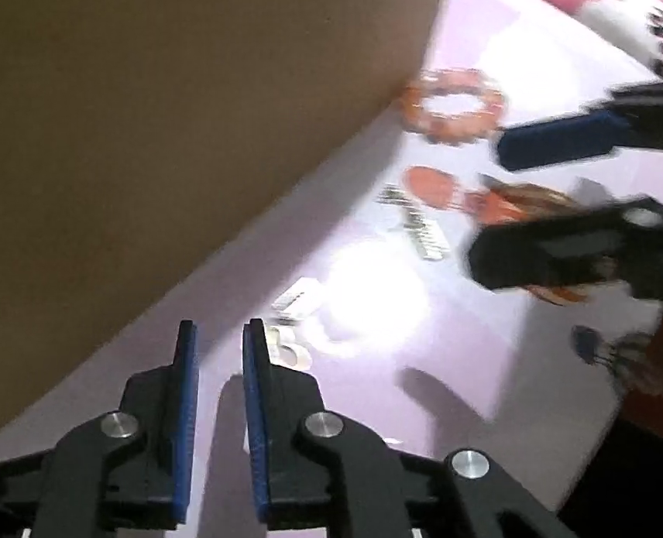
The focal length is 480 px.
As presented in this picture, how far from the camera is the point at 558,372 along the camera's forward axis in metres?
0.154

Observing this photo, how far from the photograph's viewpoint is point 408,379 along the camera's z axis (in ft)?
0.475

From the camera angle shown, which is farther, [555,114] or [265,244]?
[555,114]

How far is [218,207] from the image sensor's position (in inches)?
5.31

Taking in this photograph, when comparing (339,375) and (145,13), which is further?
(339,375)

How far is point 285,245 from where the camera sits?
16.3 centimetres

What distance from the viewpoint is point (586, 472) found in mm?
137

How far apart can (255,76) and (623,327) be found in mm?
168

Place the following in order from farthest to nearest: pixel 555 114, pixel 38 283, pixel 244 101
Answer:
pixel 555 114 → pixel 244 101 → pixel 38 283

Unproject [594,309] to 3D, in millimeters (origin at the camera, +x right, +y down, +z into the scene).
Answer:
(106, 18, 169)

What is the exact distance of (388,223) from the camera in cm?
17.4

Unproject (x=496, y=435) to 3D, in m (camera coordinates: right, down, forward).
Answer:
(0.054, 0.053, 0.140)

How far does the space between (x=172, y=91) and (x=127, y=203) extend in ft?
0.090

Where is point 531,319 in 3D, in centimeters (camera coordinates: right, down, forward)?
(7.4, 1.9, 16.3)

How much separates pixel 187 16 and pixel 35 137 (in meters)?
0.035

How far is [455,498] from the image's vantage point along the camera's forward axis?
0.230 feet

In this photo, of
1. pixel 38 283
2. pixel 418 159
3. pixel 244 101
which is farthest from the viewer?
pixel 418 159

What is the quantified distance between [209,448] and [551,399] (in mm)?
113

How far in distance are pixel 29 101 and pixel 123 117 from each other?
0.071 ft

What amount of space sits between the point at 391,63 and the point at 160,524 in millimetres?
176

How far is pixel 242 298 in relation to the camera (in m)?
0.150

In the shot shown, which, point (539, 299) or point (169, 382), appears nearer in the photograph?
point (169, 382)

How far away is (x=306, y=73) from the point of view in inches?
4.95
